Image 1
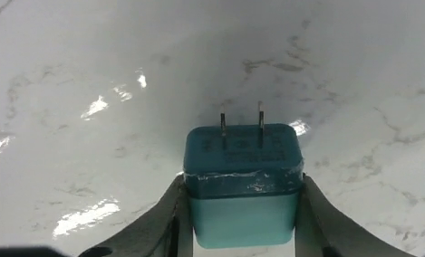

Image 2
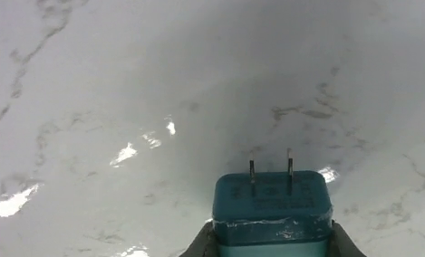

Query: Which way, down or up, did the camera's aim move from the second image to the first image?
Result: down
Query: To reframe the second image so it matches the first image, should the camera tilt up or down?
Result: down
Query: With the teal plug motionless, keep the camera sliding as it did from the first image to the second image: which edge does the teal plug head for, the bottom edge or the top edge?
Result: the bottom edge
